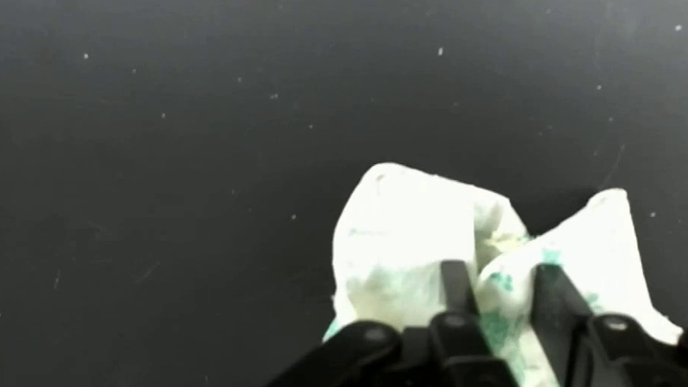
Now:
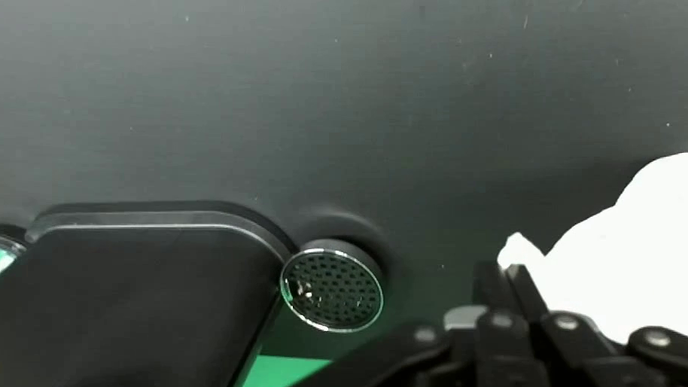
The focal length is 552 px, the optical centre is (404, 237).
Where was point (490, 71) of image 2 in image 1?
out of view
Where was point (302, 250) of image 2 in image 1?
out of view
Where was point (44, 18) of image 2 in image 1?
out of view
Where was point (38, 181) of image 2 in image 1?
out of view
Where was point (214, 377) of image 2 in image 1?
out of view
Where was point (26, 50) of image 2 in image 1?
out of view
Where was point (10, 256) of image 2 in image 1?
out of view
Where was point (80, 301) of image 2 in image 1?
out of view
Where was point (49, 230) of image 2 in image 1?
out of view
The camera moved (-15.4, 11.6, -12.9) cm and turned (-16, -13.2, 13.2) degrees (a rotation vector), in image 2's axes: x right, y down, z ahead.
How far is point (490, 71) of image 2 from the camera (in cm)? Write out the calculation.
In image 1: out of view, so can't triangulate
Estimated depth ≈ 37.4 cm
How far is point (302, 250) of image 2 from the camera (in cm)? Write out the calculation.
In image 1: out of view, so can't triangulate
Estimated depth ≈ 45.1 cm
